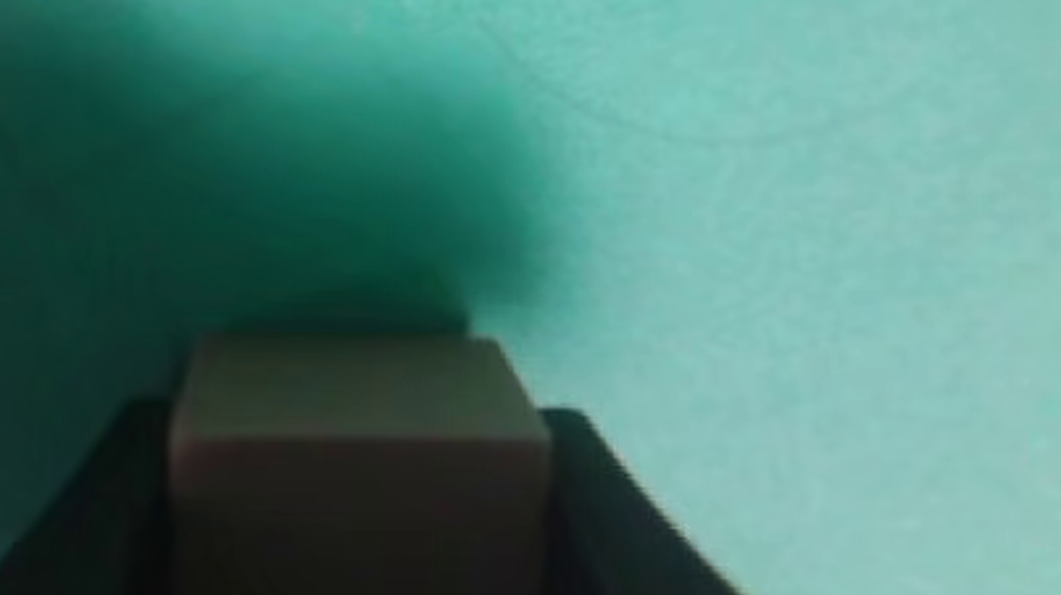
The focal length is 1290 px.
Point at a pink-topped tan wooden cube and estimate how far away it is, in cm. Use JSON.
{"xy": [359, 480], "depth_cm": 9.6}
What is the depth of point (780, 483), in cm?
13.0
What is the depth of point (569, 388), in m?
0.127
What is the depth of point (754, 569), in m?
0.133
